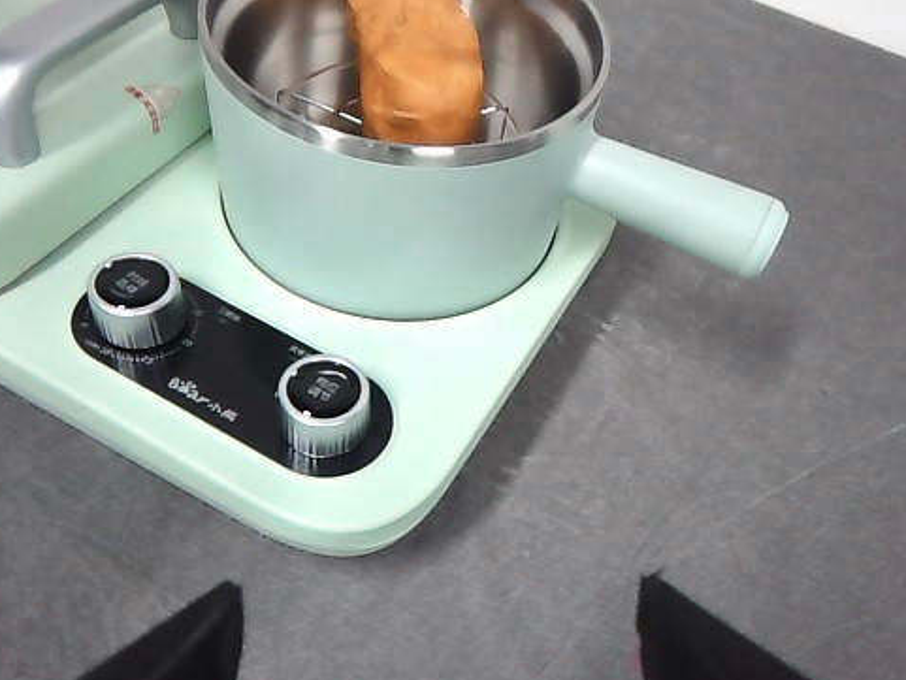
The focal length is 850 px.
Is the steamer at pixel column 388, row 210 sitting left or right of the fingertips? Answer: Left.
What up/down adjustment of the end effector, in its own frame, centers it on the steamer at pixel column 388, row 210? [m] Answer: Shift 0.028 meters up.
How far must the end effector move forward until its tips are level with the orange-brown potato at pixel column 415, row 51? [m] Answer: Something like 0.244 meters.
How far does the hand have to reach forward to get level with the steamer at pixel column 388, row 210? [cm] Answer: Looks like 20.1 centimeters.
